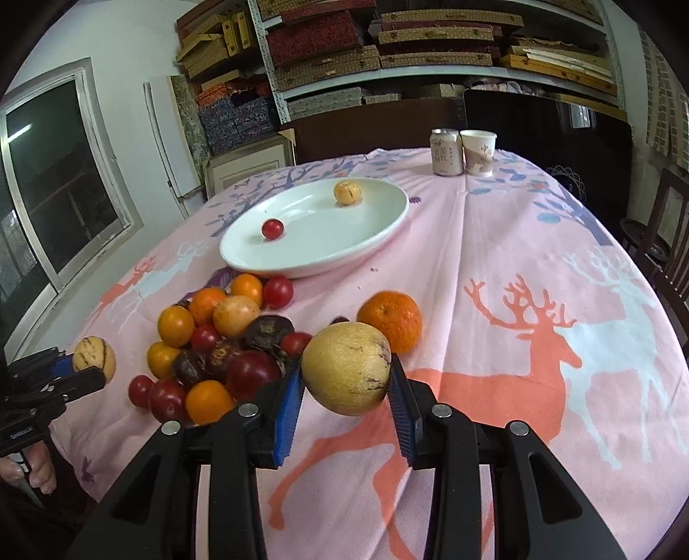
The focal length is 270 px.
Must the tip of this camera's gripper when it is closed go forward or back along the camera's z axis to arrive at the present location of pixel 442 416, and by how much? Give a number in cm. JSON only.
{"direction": "back", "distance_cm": 5.4}

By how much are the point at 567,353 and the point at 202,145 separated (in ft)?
6.421

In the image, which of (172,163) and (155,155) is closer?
(155,155)

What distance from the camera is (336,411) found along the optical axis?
0.341ft

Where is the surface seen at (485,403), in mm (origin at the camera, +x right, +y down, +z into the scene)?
(87, 69, 140)

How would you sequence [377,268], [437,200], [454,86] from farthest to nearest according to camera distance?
[454,86], [437,200], [377,268]

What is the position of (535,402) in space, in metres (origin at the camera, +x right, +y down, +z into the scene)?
(0.121, 0.070, 0.127)

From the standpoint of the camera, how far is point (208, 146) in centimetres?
141.4

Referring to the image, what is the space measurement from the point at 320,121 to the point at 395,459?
140.9cm

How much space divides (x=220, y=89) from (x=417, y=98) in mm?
1185

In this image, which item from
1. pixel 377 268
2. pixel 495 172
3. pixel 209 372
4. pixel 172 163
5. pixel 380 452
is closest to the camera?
pixel 380 452

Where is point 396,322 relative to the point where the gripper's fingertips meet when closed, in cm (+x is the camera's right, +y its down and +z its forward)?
(3.1, -1.8, 3.9)

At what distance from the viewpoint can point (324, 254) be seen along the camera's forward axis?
0.999ft

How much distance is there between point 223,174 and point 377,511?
1695 mm

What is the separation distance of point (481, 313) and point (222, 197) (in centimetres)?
72.1

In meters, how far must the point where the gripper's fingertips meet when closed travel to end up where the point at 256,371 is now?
0.071

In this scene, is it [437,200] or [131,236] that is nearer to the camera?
[437,200]

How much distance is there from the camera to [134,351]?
0.808 ft

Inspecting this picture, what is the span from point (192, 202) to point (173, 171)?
25.2 centimetres

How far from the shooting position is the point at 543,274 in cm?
20.6

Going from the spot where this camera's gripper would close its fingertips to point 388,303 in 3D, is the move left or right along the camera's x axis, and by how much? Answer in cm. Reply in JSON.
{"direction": "right", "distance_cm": 2.7}

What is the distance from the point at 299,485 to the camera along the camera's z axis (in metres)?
0.122

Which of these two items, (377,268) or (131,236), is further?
(131,236)

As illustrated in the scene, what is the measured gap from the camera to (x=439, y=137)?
41.6cm

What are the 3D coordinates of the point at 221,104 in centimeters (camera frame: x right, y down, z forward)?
(-77.8, -117.8, 120.8)

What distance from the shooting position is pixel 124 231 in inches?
41.21

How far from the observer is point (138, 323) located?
0.945 feet
